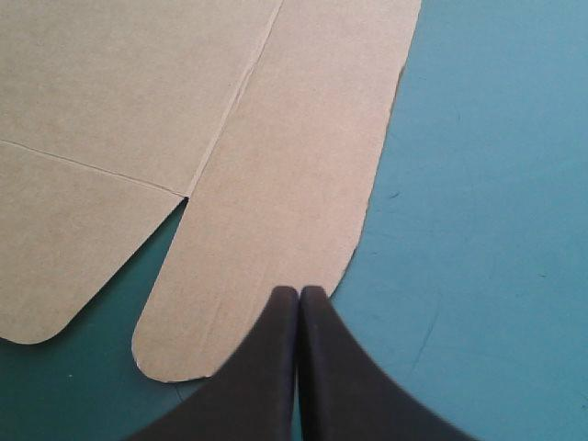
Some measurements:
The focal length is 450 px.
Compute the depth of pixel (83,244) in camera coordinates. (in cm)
22.5 centimeters
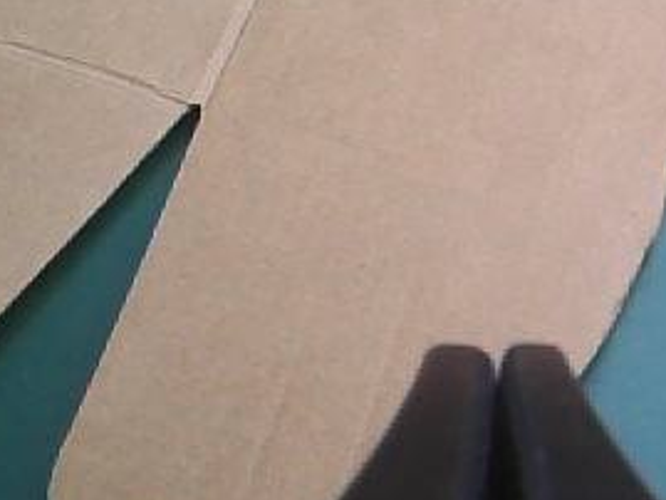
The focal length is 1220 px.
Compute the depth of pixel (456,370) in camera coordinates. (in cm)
11.2 centimeters
